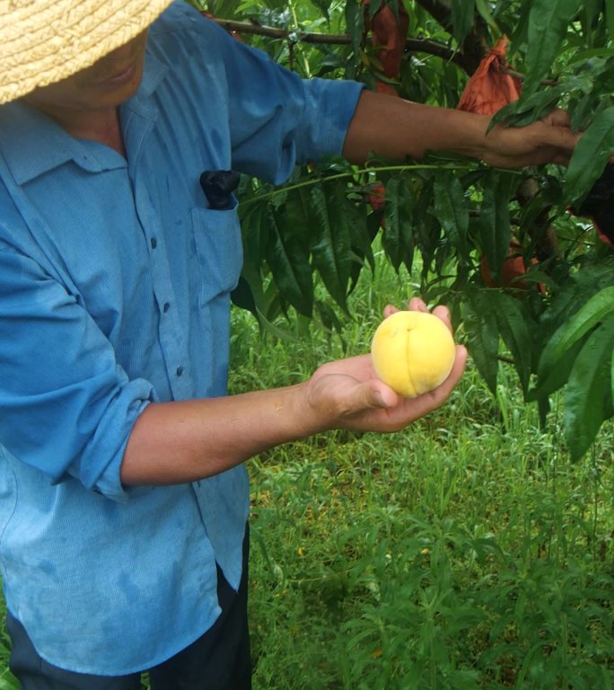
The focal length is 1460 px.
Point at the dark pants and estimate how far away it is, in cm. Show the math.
Position in the image: (175, 672)
Edge pixels: (17, 676), (249, 641)
Size in pixels = sqrt((249 - 17)^2 + (676 - 641)^2) = 235 px
True size: about 30.7 cm
Distance = focal length * true size / size in pixels = 1460 * 30.7 / 235 = 190.7 cm
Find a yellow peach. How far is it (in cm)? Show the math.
Position in the image: (413, 352)
Edge pixels: (404, 312), (421, 393)
Size in pixels = sqrt((421 - 404)^2 + (393 - 312)^2) = 83 px
True size: about 8.3 cm
Distance = focal length * true size / size in pixels = 1460 * 8.3 / 83 = 146.0 cm
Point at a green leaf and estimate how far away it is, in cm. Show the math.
Position in the image: (332, 240)
Edge pixels: (328, 190), (344, 310)
Size in pixels = sqrt((344 - 328)^2 + (310 - 190)^2) = 121 px
True size: about 15.0 cm
Distance = focal length * true size / size in pixels = 1460 * 15.0 / 121 = 181.0 cm
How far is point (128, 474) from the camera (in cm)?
153.7
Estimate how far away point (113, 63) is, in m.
1.48
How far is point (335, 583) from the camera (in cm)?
251.5
